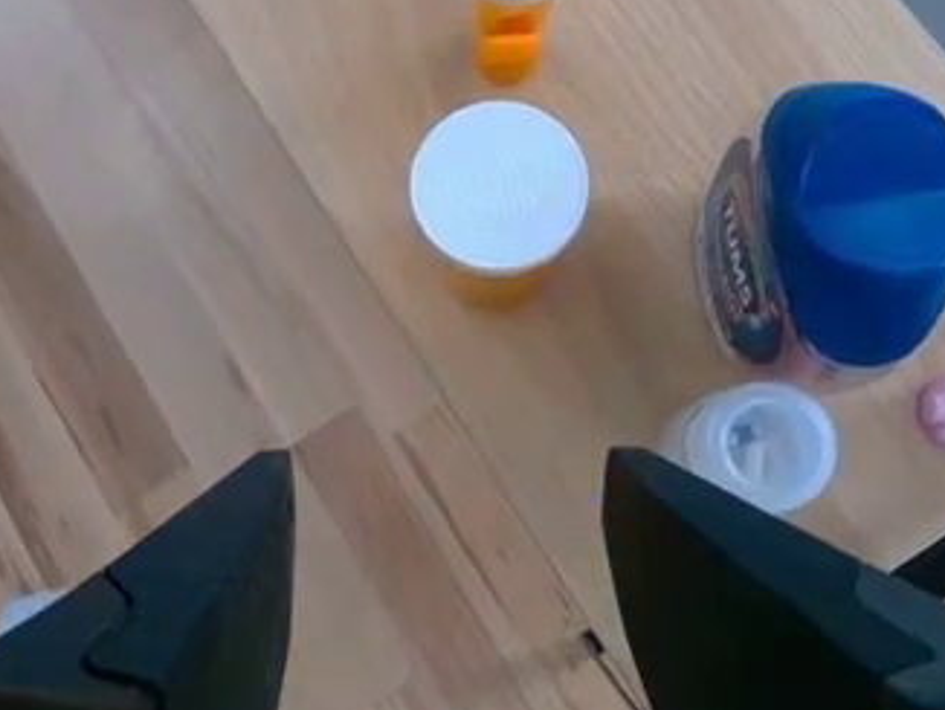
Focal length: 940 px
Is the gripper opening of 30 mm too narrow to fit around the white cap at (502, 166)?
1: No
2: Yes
2
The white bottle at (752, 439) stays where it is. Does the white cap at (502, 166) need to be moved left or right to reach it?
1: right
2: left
1
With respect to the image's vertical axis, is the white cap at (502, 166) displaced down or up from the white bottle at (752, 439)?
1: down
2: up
2
